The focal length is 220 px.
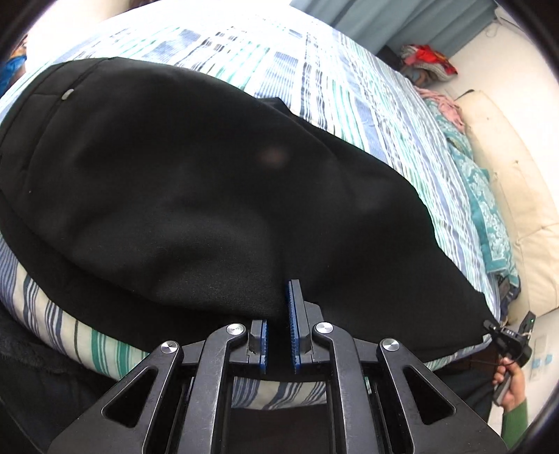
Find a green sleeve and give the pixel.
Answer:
(514,411)

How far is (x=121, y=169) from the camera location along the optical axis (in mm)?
119

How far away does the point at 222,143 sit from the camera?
0.511 ft

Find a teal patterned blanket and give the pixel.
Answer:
[485,209]

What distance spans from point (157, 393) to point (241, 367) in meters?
0.03

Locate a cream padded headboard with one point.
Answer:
(516, 195)

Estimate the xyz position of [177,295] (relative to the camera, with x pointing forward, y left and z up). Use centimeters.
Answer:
(10.1, 5.2, -3.4)

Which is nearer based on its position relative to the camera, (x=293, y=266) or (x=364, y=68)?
(x=293, y=266)

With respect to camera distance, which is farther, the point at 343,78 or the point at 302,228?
the point at 343,78

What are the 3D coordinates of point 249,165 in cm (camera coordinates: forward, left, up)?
(16.1, 2.1, 5.1)

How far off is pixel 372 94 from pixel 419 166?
0.28 metres

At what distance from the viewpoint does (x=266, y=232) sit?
0.15 m

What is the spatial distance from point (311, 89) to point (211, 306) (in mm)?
376

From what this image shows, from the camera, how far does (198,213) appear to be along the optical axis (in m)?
0.13

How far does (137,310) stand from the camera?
0.349 ft

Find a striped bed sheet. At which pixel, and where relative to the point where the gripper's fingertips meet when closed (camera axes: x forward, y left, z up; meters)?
(314, 70), offset (0.248, -0.085, 0.395)

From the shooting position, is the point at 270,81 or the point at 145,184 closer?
the point at 145,184

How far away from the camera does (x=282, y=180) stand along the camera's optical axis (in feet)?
0.54

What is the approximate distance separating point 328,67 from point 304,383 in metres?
0.65

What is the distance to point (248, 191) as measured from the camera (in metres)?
0.15

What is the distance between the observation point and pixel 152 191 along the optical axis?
0.13 metres
